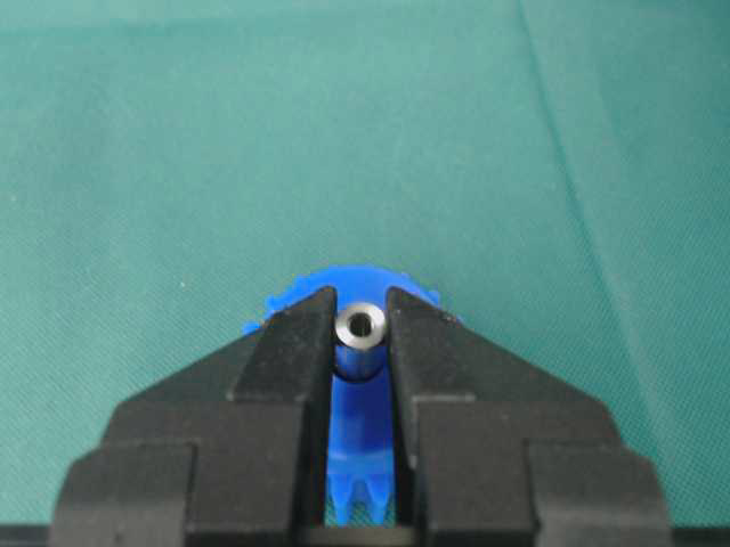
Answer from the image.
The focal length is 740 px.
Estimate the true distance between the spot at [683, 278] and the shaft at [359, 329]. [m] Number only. 0.136
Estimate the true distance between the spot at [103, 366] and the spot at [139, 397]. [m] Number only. 0.134
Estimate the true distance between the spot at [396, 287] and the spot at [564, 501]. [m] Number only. 0.074
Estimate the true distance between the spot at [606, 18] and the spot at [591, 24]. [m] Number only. 0.007
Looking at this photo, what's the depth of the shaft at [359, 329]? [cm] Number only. 14.7
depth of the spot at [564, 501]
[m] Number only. 0.079
